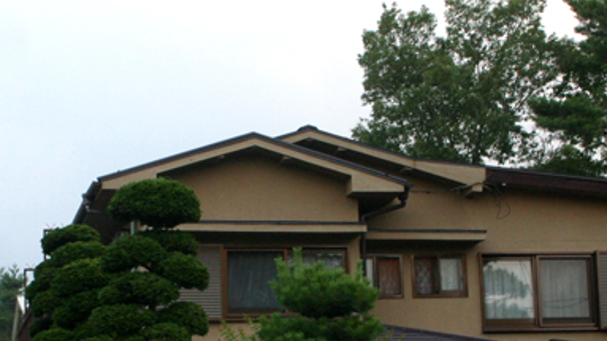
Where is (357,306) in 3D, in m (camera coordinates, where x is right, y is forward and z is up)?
(0.59, 13.49, -1.51)

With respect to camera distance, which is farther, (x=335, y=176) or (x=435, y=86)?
(x=435, y=86)

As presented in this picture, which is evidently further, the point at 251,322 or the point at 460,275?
the point at 460,275

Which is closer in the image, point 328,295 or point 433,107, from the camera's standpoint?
point 328,295

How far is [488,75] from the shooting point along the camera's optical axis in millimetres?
34914

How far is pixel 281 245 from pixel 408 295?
232 cm

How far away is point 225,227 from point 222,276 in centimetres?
74

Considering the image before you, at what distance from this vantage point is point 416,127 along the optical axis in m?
35.4

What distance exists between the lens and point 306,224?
17.8 metres

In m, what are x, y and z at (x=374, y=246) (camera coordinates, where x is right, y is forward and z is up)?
(1.10, 18.90, -1.18)

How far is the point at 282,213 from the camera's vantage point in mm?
18083

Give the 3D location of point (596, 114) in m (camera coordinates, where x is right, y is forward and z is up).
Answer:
(7.61, 32.12, 1.44)

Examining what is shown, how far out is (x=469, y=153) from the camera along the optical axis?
116 feet

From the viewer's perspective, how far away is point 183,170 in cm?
1789

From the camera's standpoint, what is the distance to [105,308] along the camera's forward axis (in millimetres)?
12632

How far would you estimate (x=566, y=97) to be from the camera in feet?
109

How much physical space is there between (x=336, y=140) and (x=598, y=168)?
49.9 ft

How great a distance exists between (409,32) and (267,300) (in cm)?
1977

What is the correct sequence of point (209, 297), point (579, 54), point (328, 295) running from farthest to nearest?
point (579, 54) → point (209, 297) → point (328, 295)

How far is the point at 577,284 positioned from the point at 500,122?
15415mm

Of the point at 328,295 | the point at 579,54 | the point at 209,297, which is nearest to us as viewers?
the point at 328,295

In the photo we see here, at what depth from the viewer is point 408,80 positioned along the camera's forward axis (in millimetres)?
35741

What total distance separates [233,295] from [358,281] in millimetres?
4621
